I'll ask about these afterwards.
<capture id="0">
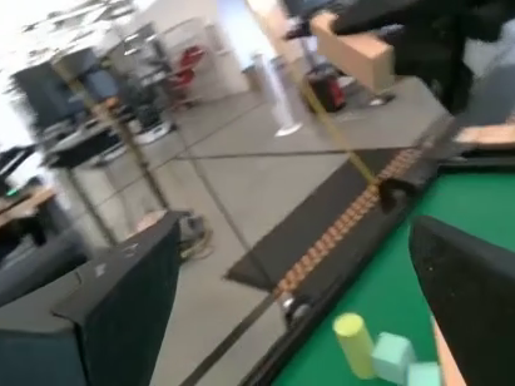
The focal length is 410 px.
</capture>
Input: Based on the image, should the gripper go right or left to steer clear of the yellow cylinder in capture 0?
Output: left
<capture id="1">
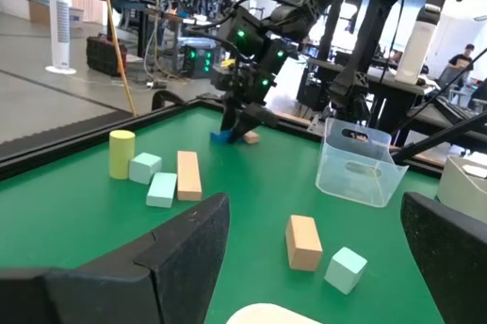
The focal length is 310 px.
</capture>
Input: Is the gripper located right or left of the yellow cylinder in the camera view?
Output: right
